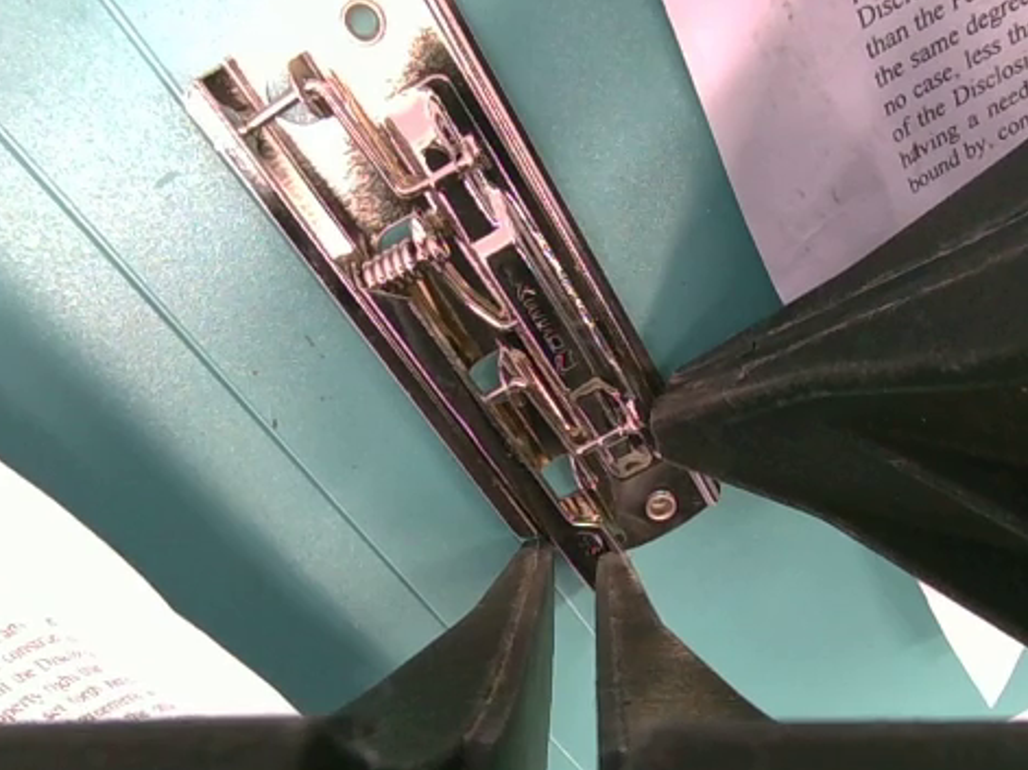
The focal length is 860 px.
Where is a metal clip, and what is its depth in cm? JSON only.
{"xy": [367, 127], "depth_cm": 11.1}
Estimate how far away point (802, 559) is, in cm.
16.9
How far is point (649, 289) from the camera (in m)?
0.133
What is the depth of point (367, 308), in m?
0.123
